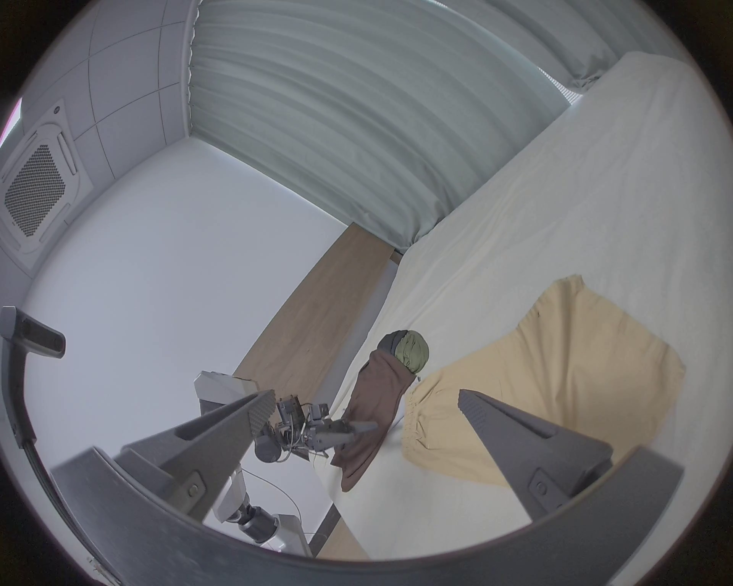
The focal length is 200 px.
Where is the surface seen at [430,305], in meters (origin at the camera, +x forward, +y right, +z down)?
(0.684, 0.231, 0.040)

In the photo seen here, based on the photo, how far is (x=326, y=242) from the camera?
1383 millimetres

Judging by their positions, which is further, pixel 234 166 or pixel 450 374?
pixel 234 166

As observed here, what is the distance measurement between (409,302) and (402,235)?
73.6 cm

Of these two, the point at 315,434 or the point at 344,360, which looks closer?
the point at 315,434

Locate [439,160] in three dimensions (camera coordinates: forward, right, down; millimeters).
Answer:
(934, 411, -741)

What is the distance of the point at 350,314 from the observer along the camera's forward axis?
117.4 centimetres

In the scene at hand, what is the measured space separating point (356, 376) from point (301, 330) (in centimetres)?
39.4

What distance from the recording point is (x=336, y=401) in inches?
33.66

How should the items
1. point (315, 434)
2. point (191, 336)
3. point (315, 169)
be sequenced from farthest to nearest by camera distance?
1. point (315, 169)
2. point (191, 336)
3. point (315, 434)

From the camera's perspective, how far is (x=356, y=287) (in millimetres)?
1268

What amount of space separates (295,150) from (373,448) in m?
1.68

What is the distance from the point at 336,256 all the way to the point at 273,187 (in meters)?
0.83

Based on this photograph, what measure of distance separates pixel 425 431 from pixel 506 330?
9.89 inches

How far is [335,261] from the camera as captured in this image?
1293 mm

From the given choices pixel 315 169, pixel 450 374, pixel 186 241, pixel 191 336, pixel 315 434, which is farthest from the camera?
pixel 315 169

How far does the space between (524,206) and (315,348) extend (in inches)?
42.76

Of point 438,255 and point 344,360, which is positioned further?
point 344,360

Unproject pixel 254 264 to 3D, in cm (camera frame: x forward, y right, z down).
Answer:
(110.8, -68.4, -17.9)

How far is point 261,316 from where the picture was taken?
1007 millimetres

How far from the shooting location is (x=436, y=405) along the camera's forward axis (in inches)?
14.10

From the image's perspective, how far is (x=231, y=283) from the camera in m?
1.01

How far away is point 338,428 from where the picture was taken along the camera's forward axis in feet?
1.15
